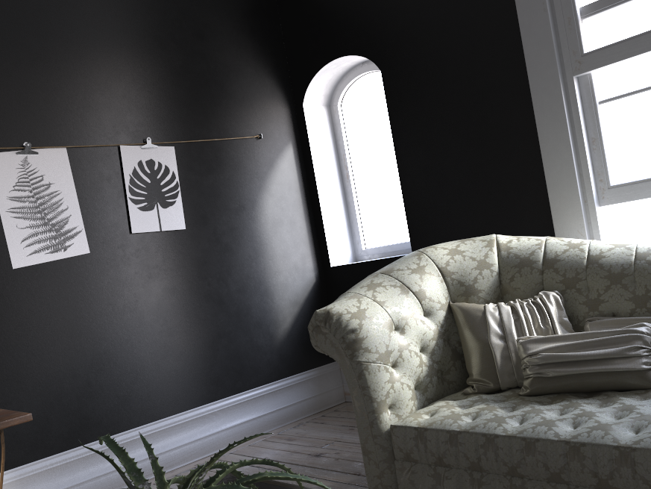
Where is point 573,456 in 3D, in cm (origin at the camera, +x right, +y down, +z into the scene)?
(83, 71, 221)

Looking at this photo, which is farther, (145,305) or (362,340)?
(145,305)

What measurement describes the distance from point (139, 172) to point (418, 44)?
2029mm

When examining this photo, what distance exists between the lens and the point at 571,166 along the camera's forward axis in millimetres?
3670

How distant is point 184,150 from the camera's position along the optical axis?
15.0 ft

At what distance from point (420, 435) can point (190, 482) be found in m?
1.77

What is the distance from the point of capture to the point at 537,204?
3.98 meters

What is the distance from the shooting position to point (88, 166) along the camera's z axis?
160 inches

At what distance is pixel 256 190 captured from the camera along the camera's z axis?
497cm

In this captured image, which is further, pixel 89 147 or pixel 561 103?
pixel 89 147

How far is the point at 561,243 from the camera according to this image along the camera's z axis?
10.8 feet

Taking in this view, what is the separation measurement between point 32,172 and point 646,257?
3280 millimetres

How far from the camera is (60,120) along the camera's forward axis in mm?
3980

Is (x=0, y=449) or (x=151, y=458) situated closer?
(x=151, y=458)

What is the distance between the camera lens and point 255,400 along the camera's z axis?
15.3 feet

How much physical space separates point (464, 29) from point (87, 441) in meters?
3.40

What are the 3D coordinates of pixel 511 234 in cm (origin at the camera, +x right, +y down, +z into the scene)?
(115, -6, 412)

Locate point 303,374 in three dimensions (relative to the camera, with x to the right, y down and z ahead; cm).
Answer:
(-17, 99, 504)

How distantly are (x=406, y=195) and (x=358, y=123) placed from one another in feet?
3.23

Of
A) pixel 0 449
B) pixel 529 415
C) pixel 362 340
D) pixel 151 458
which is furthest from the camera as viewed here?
pixel 0 449

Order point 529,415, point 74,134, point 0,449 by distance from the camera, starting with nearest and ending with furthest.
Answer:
1. point 529,415
2. point 0,449
3. point 74,134

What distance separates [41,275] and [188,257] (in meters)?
1.00

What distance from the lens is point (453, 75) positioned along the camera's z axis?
429 centimetres
